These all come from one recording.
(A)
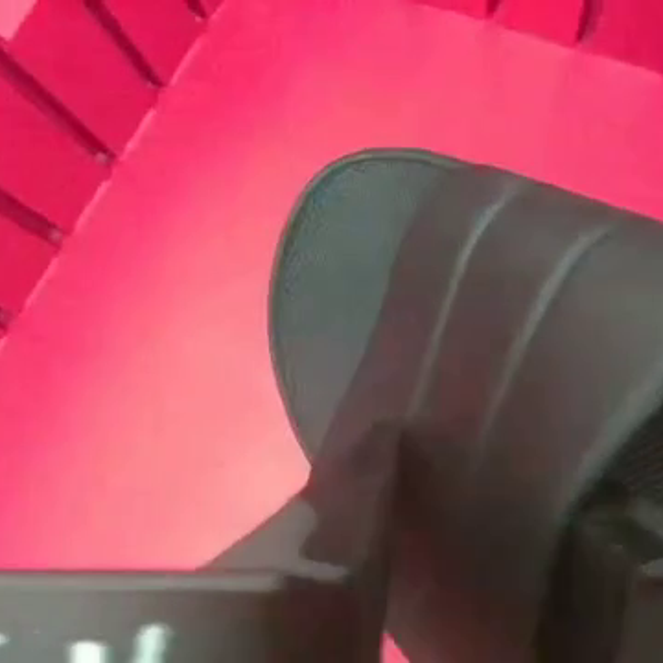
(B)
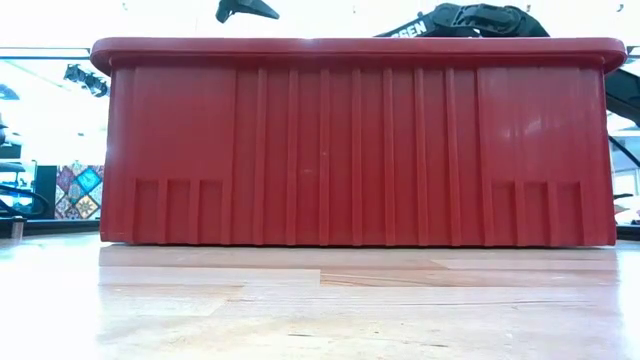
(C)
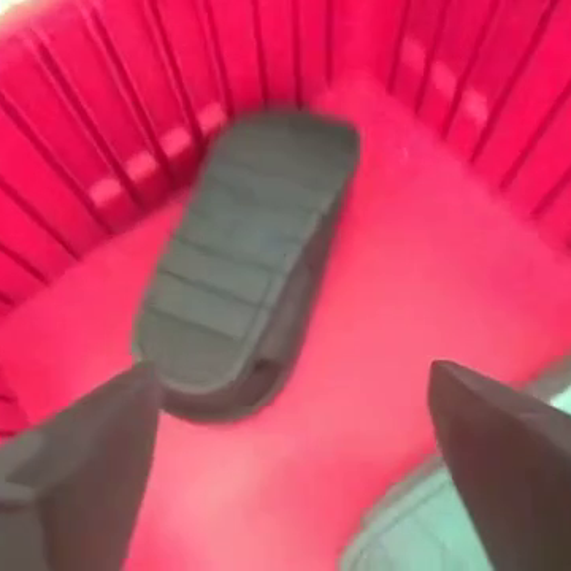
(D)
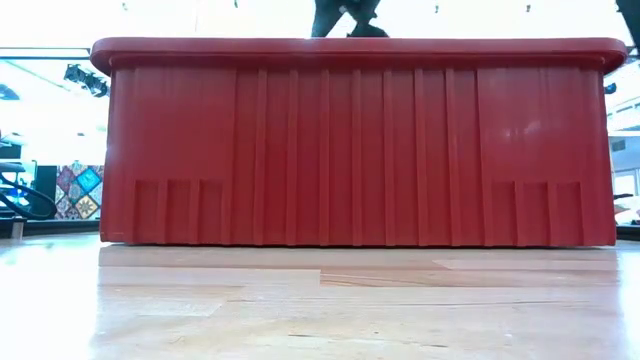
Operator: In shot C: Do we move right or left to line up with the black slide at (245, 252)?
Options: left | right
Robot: left
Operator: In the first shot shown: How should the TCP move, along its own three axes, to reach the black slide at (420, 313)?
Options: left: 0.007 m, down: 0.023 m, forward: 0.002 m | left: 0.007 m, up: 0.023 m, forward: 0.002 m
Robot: left: 0.007 m, up: 0.023 m, forward: 0.002 m
